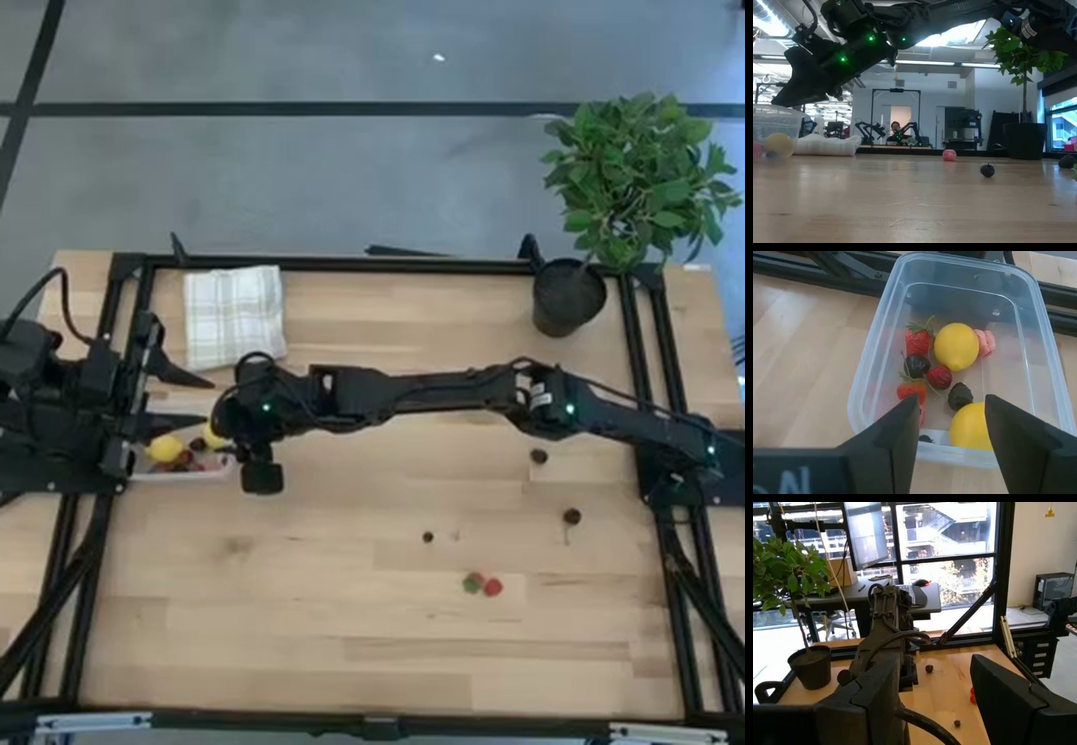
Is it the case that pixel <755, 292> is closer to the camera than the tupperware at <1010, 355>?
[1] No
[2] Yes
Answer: 1
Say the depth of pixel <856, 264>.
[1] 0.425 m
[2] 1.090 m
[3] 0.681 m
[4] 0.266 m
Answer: 4
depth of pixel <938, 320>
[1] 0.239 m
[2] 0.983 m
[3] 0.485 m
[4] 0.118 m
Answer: 1
